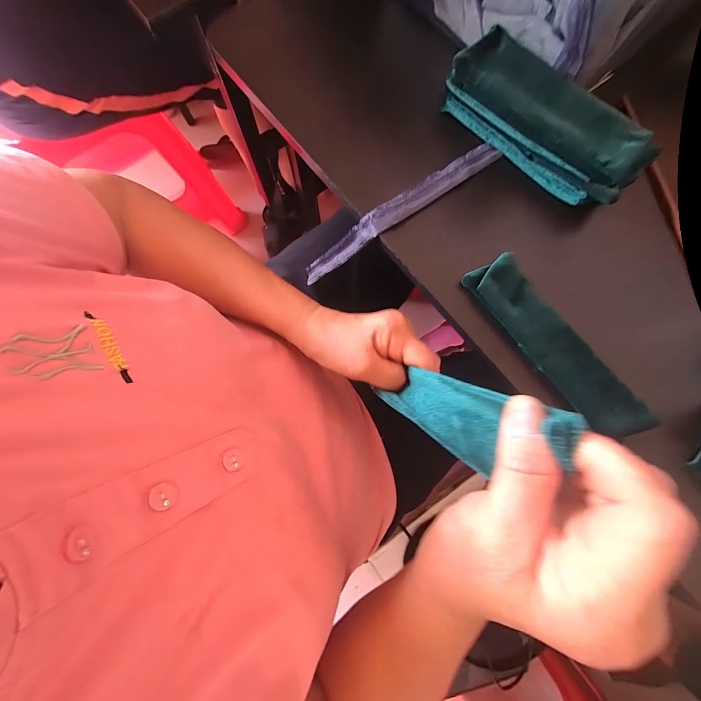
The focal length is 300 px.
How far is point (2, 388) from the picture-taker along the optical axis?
0.407 feet

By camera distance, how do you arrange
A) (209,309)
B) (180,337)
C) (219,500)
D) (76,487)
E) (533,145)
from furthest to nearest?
(533,145), (209,309), (180,337), (219,500), (76,487)

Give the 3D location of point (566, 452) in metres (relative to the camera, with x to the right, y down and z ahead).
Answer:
(0.090, 0.043, 0.127)

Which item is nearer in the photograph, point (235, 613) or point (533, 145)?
point (235, 613)

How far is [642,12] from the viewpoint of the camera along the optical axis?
0.683 feet

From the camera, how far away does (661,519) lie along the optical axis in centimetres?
10.0

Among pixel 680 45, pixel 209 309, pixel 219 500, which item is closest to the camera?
pixel 219 500

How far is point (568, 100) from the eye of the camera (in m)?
0.265

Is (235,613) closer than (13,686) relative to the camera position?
No

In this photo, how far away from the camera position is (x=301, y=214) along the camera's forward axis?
2.809ft

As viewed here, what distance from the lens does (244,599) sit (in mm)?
155

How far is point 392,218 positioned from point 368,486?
0.260 metres

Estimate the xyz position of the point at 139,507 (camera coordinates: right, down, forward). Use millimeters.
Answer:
(-101, 75, 145)

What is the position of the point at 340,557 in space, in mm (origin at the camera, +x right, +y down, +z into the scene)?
(-7, 144, 212)

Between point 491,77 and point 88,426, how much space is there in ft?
1.291

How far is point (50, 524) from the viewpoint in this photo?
11.6cm

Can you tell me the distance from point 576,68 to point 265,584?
43.4 cm

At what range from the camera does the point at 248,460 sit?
0.618ft

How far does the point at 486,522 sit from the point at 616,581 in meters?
0.042

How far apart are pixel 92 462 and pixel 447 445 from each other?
18.3cm

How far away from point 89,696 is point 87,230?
0.252 meters

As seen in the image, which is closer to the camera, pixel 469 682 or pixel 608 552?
pixel 608 552

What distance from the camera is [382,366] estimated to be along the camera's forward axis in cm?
24.5
